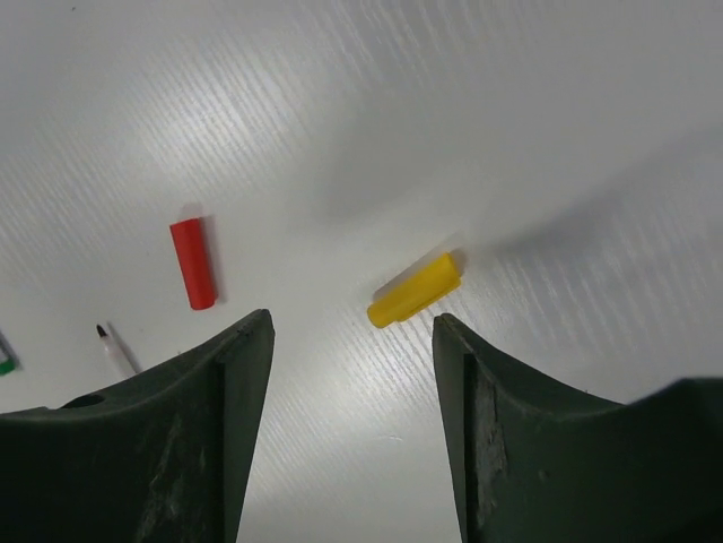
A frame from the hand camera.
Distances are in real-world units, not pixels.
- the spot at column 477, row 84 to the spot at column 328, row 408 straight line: 15.5 centimeters
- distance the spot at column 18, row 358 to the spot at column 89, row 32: 19.1 centimeters
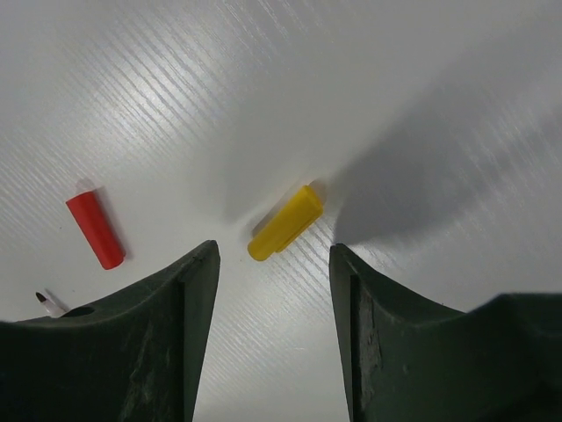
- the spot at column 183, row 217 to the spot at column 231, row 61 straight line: 7.5 centimeters
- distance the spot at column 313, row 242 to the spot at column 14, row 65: 15.2 centimeters
